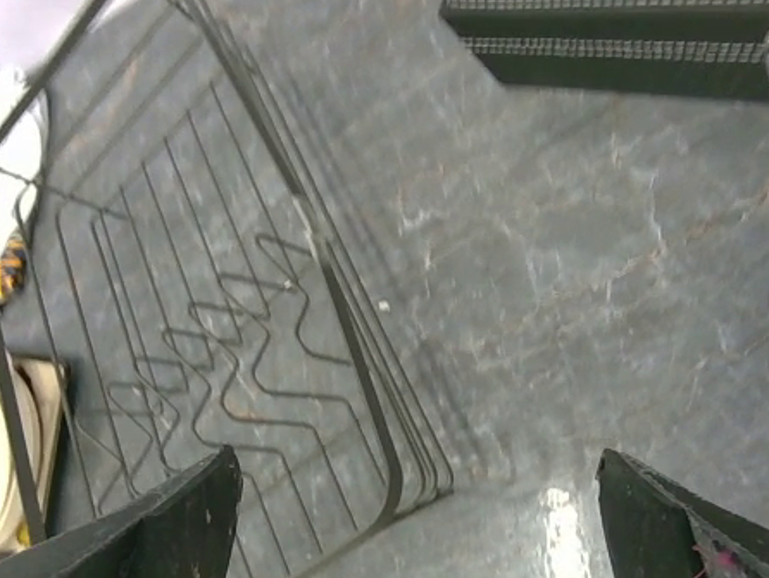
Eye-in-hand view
Operator: Is the end effector positioned to the right of the dish rack at [197, 294]? Format: JSON
Robot: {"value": true}
Operator: Is the gripper's fingertip position short of the dish rack at [197, 294] after moving 0.4 meters forward? Format: JSON
Robot: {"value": false}
